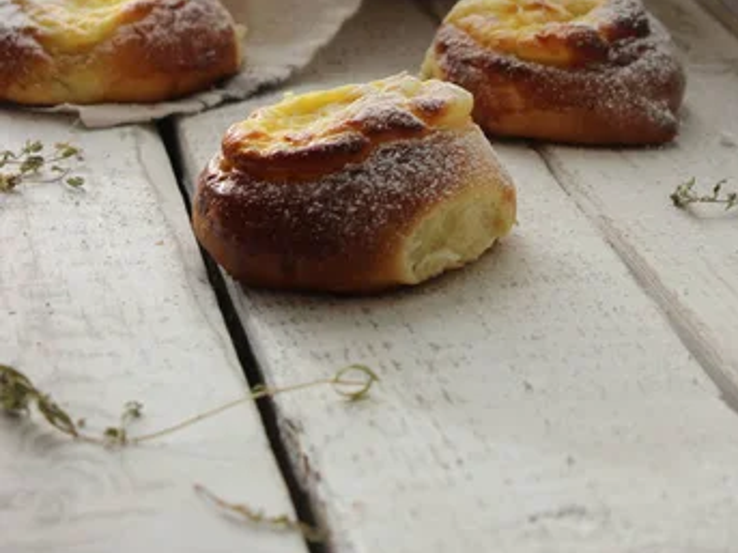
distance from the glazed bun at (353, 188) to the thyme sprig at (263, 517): 12.4 cm
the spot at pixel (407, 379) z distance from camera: 68.5 cm
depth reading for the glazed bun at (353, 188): 72.7 cm
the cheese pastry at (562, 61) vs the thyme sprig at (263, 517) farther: The cheese pastry
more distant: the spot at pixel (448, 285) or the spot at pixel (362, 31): The spot at pixel (362, 31)
